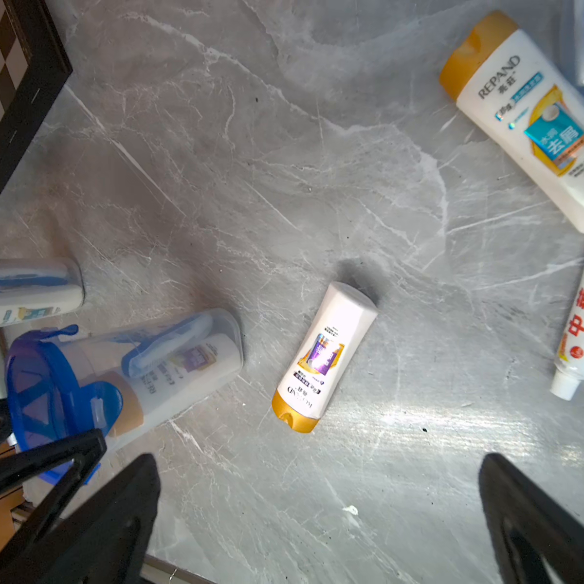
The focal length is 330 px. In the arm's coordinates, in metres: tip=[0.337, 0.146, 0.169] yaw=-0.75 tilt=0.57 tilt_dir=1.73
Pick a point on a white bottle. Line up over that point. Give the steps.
White bottle: at (185, 364)
Spot straight below the gripper: (421, 335)
Offset right in the image ≈ -0.162 m
Offset up in the image ≈ -0.025 m
Image right, in the arm's axes = (cos(yaw), sin(yaw)) = (cos(-0.75), sin(-0.75)) = (0.732, -0.682)
Image up, in the arm's axes = (-sin(yaw), cos(yaw)) = (0.682, 0.732)
Move = offset right × image right + offset up × image up = -0.162 × (0.732, -0.682) + (-0.025) × (0.682, 0.732) = (-0.136, 0.092) m
Goal = tip + move = (0.337, 0.146) + (-0.136, 0.092) = (0.201, 0.238) m
Distance to move = √((-0.136)² + 0.092²) = 0.164 m
Lined up before the move (within 0.02 m)? 0.164 ≥ 0.02, so no
